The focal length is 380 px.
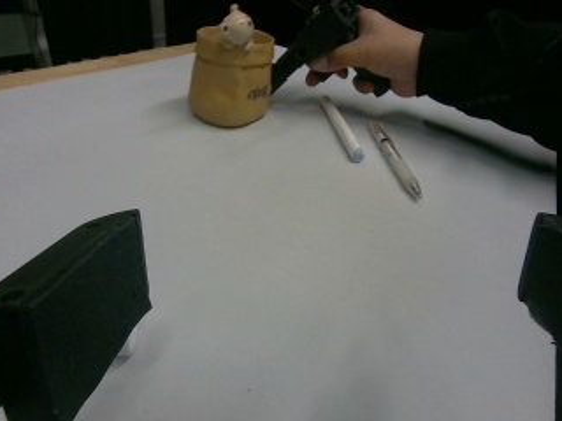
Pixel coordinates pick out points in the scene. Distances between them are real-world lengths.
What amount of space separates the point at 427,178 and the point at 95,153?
0.283m

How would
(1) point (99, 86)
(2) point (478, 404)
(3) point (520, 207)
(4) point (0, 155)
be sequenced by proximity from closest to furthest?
(2) point (478, 404), (4) point (0, 155), (3) point (520, 207), (1) point (99, 86)

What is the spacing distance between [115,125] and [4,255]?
0.173m

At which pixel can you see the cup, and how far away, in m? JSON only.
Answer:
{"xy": [232, 83], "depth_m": 0.354}

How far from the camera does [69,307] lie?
0.063 metres

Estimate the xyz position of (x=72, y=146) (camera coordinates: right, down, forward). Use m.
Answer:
(-0.167, -0.052, 0.313)

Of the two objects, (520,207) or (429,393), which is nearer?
(429,393)

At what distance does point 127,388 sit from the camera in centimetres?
16.0

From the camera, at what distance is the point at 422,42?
0.359m

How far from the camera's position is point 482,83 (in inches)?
13.51

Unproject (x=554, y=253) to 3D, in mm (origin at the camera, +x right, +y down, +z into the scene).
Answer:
(52, 8, 70)

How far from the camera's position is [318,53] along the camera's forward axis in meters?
0.374

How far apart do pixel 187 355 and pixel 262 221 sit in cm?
10.9

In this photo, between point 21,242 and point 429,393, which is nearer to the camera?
point 429,393

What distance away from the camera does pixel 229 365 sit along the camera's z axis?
6.79 inches

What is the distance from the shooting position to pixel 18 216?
23.8 cm

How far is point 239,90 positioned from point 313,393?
0.913 ft

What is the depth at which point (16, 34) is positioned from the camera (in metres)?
1.525
